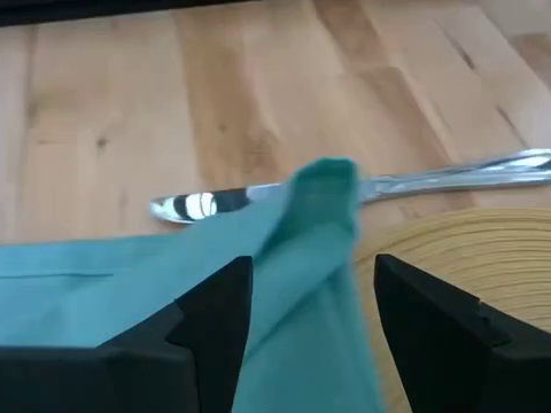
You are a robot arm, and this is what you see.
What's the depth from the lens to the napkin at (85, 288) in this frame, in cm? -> 15
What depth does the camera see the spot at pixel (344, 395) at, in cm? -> 13
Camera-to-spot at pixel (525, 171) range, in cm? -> 19
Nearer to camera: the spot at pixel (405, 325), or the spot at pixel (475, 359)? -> spot at pixel (475, 359)
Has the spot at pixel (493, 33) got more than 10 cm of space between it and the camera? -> yes
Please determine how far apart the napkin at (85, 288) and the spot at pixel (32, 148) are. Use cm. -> 9
